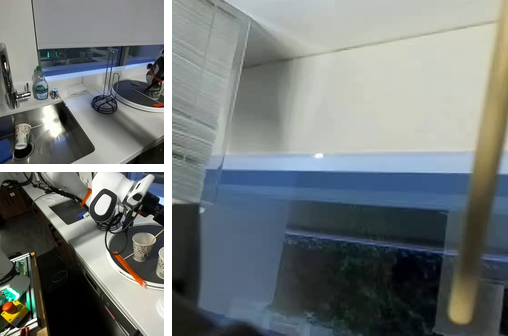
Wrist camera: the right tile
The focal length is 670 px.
depth reading for point (328, 54) = 668 mm.
closer to camera (point (230, 238) vs point (400, 149)) = Point (400, 149).
distance from camera to point (187, 27) = 547 mm.
direct distance point (400, 149)–point (328, 54) = 141 mm.
point (177, 117) distance from lens = 546 mm.
point (478, 104) camera distance = 539 mm.
real distance point (187, 27) to point (230, 238) = 738 mm.
point (414, 112) distance to camera = 583 mm.
